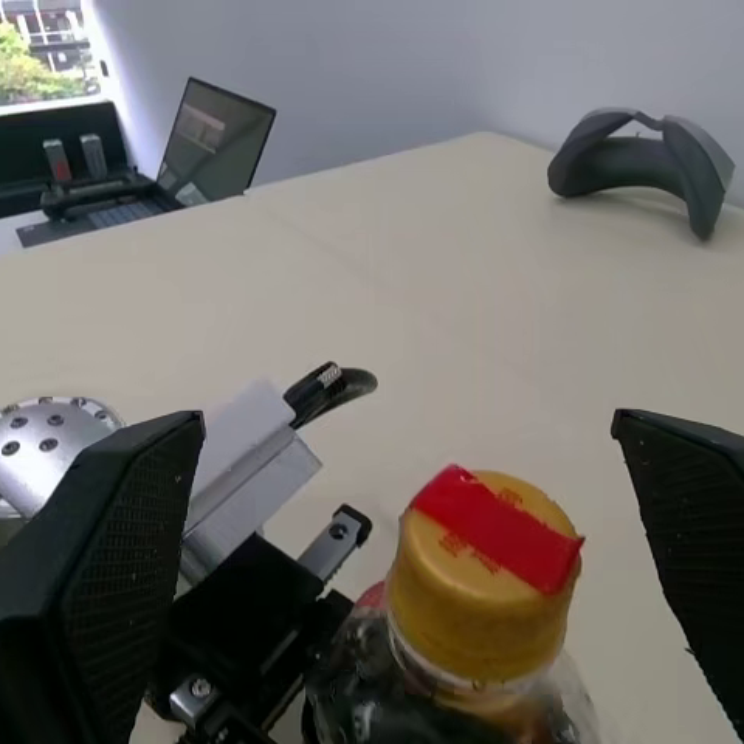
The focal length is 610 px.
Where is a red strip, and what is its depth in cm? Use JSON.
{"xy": [504, 533], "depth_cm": 9.5}
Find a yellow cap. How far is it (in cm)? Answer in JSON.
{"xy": [473, 619], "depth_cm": 8.8}
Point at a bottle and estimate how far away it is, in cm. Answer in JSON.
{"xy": [445, 657], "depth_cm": 9.3}
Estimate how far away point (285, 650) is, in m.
0.168
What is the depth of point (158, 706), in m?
0.163
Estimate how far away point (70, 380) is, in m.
0.403
